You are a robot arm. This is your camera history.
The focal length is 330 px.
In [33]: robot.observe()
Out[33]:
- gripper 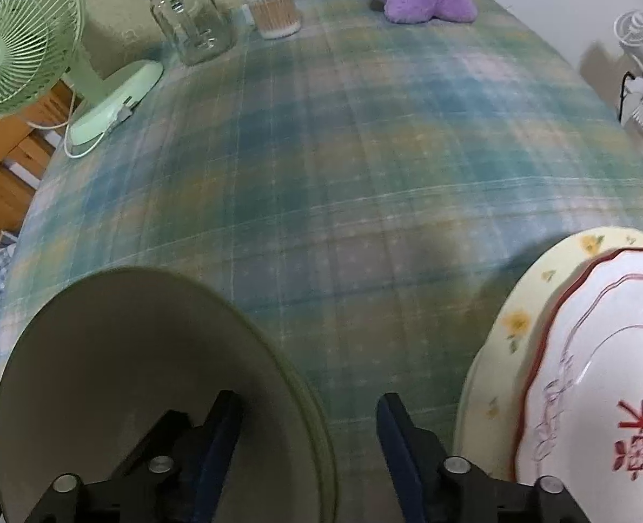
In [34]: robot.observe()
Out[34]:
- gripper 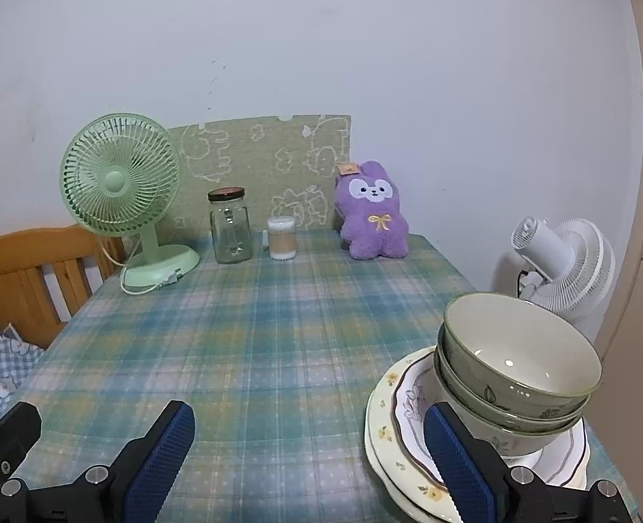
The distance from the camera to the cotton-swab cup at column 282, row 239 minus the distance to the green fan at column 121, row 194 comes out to 0.176 m.
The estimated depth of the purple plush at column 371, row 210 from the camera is 0.637 m.
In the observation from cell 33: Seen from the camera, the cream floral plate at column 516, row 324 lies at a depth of 0.116 m.
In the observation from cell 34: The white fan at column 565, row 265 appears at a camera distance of 0.637 m.
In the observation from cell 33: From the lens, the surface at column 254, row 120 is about 0.268 m away.
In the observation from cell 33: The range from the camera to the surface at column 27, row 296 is 0.248 m.
